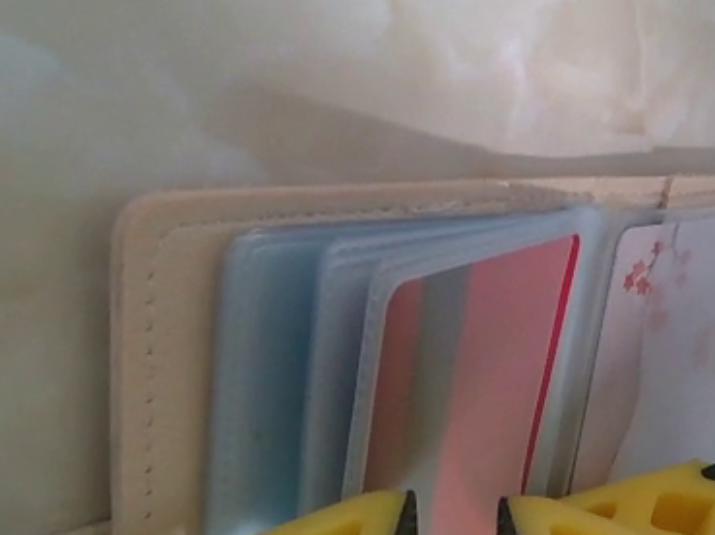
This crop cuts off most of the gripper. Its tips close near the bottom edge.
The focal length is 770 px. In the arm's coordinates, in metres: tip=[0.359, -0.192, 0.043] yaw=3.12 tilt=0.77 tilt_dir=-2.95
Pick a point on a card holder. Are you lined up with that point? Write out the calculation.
Card holder: at (157, 365)
Where the gripper would land if lowered vertically: (375, 473)
Offset right in the picture ≈ -0.024 m
Offset up in the picture ≈ 0.021 m
Picture right, in the arm's axes = (cos(yaw), sin(yaw)) = (cos(3.12), sin(3.12)) = (-1.000, 0.022)
Picture up, in the arm's axes = (-sin(yaw), cos(yaw)) = (-0.022, -1.000)
Move = offset right × picture right + offset up × picture up = -0.024 × (-1.000, 0.022) + 0.021 × (-0.022, -1.000) = (0.024, -0.022) m
Target = tip + move = (0.359, -0.192) + (0.024, -0.022) = (0.383, -0.214) m
Length of the move = √(0.024² + (-0.022)²) = 0.033 m
Lined up (within 0.02 m)? 0.033 ≥ 0.02, so no
